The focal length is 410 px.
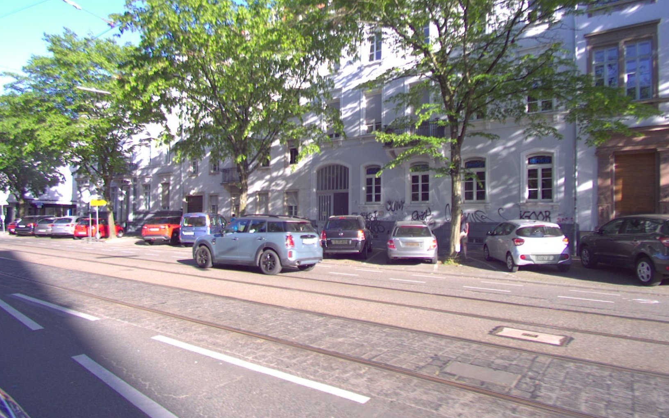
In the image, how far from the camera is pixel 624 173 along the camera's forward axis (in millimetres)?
15454

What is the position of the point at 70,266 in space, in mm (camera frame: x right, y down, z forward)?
(-8207, 1752, 12671)

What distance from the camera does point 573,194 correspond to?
16.1 m

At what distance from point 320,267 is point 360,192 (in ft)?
39.2

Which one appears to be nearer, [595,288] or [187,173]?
[595,288]

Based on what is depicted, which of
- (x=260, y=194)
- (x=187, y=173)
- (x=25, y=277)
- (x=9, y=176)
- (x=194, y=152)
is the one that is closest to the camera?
(x=25, y=277)

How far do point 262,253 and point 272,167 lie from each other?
15390 millimetres

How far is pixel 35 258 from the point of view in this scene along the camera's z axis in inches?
613

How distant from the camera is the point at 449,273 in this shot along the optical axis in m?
12.3

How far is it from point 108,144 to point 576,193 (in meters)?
26.3

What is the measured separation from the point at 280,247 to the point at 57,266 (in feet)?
24.6

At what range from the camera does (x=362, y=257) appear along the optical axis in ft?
50.2

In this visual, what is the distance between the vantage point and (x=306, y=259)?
33.6 ft

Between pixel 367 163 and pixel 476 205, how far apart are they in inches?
239

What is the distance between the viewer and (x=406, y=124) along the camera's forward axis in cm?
2045

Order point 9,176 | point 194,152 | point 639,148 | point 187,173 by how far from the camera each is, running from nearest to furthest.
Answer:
1. point 639,148
2. point 194,152
3. point 187,173
4. point 9,176

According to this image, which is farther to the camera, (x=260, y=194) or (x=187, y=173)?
(x=187, y=173)

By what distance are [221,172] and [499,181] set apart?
18582 mm

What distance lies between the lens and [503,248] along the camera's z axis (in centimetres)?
1295

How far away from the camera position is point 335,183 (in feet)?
84.2

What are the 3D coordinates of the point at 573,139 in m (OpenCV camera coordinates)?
(9.43, -2.65, 16.18)

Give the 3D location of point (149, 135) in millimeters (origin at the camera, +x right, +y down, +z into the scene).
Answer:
(-15640, -6037, 34309)
